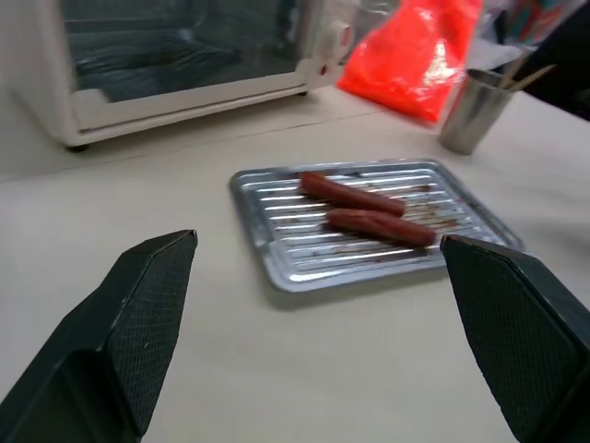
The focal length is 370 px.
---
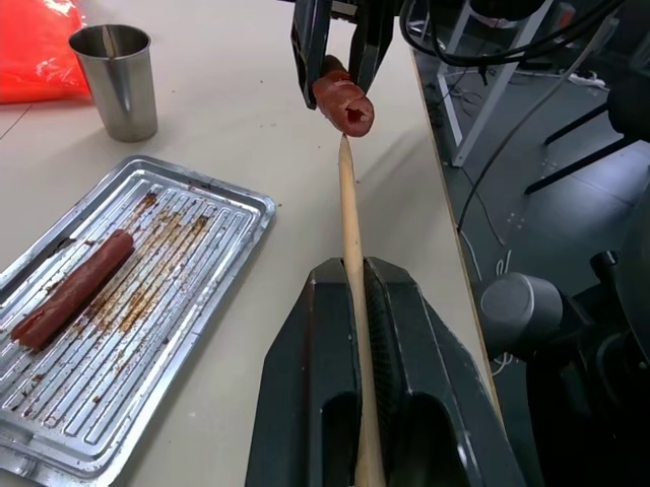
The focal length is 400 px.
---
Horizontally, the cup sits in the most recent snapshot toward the left.
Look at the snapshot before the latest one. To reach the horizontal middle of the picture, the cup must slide left.
